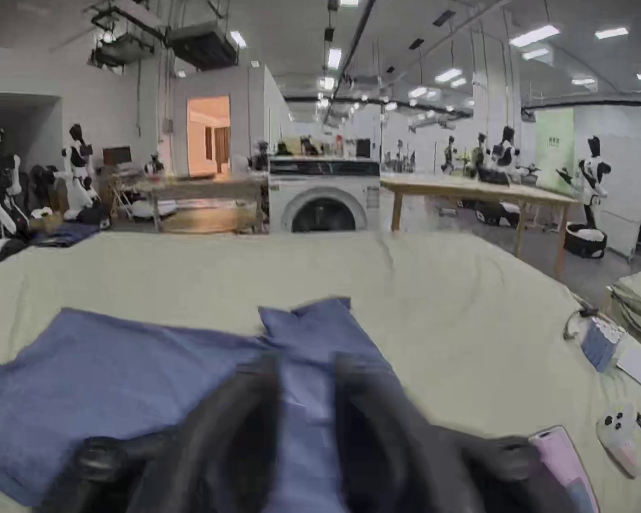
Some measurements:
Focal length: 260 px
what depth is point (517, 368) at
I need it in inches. Estimated at 13.1 inches.
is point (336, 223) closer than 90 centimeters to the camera No.
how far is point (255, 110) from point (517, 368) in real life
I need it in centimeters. Close to 652.7 centimeters.
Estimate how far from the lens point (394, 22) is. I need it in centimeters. 556.5 centimeters, roughly.
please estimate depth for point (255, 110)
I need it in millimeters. About 5450 millimeters from the camera.
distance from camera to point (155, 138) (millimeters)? It's 4768 millimeters away.
